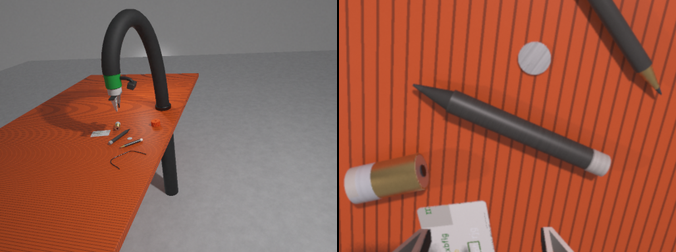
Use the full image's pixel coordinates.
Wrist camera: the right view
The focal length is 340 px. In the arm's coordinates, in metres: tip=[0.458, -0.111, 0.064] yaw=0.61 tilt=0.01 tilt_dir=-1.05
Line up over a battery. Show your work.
Battery: at (386, 178)
Going straight down, the gripper lands at: (500, 117)
Offset right in the image ≈ -0.076 m
Offset up in the image ≈ -0.039 m
Image right, in the arm's axes = (cos(yaw), sin(yaw)) = (cos(0.61), sin(0.61)) = (0.820, 0.573)
Image up, in the arm's axes = (-sin(yaw), cos(yaw)) = (-0.573, 0.820)
Move = offset right * image right + offset up * image up = -0.076 * (0.820, 0.573) + (-0.039) * (-0.573, 0.820) = (-0.040, -0.076) m
Goal = tip + move = (0.458, -0.111) + (-0.040, -0.076) = (0.418, -0.187) m
Length of the move = sqrt((-0.040)^2 + (-0.076)^2) = 0.086 m
Lined up before the move (within 0.02 m)? 0.086 >= 0.02, so no
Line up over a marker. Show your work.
Marker: at (518, 129)
Going straight down, the gripper lands at: (500, 117)
Offset right in the image ≈ 0.013 m
Offset up in the image ≈ -0.008 m
Image right, in the arm's axes = (cos(yaw), sin(yaw)) = (cos(0.61), sin(0.61)) = (0.820, 0.573)
Image up, in the arm's axes = (-sin(yaw), cos(yaw)) = (-0.573, 0.820)
Move = offset right * image right + offset up * image up = 0.013 * (0.820, 0.573) + (-0.008) * (-0.573, 0.820) = (0.015, 0.001) m
Goal = tip + move = (0.458, -0.111) + (0.015, 0.001) = (0.473, -0.110) m
Length of the move = sqrt(0.015^2 + 0.001^2) = 0.015 m
Lined up before the move (within 0.02 m)? 0.015 < 0.02, so yes
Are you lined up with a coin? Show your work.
Coin: at (534, 58)
Going straight down, the gripper lands at: (500, 117)
Offset right in the image ≈ 0.024 m
Offset up in the image ≈ 0.037 m
Image right, in the arm's axes = (cos(yaw), sin(yaw)) = (cos(0.61), sin(0.61)) = (0.820, 0.573)
Image up, in the arm's axes = (-sin(yaw), cos(yaw)) = (-0.573, 0.820)
Move = offset right * image right + offset up * image up = 0.024 * (0.820, 0.573) + 0.037 * (-0.573, 0.820) = (-0.002, 0.044) m
Goal = tip + move = (0.458, -0.111) + (-0.002, 0.044) = (0.456, -0.067) m
Length of the move = sqrt((-0.002)^2 + 0.044^2) = 0.044 m
Lined up (within 0.02 m)? 0.044 >= 0.02, so no
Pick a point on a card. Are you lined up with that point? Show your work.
Card: at (460, 246)
Going straight down, the gripper lands at: (500, 117)
Offset right in the image ≈ -0.034 m
Offset up in the image ≈ -0.115 m
Image right, in the arm's axes = (cos(yaw), sin(yaw)) = (cos(0.61), sin(0.61)) = (0.820, 0.573)
Image up, in the arm's axes = (-sin(yaw), cos(yaw)) = (-0.573, 0.820)
Move = offset right * image right + offset up * image up = -0.034 * (0.820, 0.573) + (-0.115) * (-0.573, 0.820) = (0.038, -0.114) m
Goal = tip + move = (0.458, -0.111) + (0.038, -0.114) = (0.496, -0.225) m
Length of the move = sqrt(0.038^2 + (-0.114)^2) = 0.120 m
Lined up (within 0.02 m)? 0.120 >= 0.02, so no
